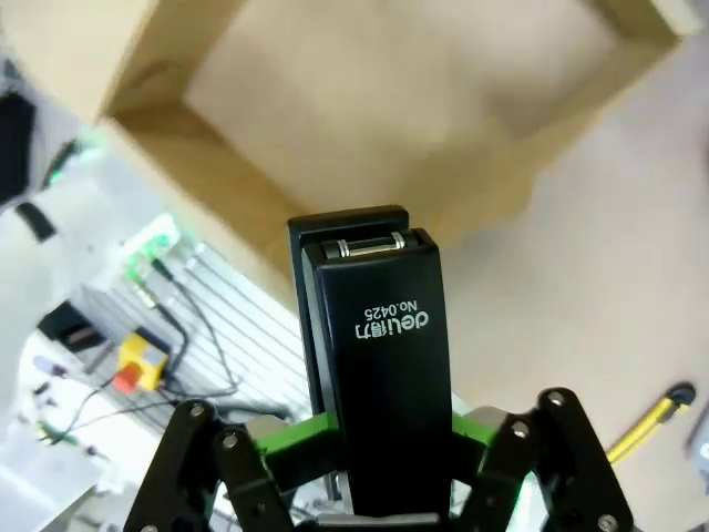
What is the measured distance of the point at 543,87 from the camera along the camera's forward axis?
19.6 centimetres

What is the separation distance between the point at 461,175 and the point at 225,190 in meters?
0.141

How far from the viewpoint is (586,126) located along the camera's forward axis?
0.138 m

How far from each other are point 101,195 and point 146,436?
442 millimetres

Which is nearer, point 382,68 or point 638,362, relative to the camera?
point 382,68

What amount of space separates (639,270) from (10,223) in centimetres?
52.4

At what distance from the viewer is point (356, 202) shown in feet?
0.852

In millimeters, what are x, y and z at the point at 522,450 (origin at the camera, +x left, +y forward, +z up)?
(-45, 95, -47)

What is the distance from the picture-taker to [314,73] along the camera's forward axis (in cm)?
22.3

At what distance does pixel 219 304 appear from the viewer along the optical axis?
535 millimetres

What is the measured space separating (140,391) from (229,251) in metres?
0.587

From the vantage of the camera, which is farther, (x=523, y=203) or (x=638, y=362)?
(x=638, y=362)

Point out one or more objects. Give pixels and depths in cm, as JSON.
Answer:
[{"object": "box floor", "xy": [420, 90], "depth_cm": 21.5}, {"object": "stapler", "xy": [381, 323], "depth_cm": 10.7}]

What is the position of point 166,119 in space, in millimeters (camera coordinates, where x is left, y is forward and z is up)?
(122, 228, 101)

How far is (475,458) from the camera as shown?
11.2cm

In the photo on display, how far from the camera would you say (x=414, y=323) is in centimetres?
11.0

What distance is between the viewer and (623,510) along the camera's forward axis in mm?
67

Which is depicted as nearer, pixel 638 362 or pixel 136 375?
pixel 638 362
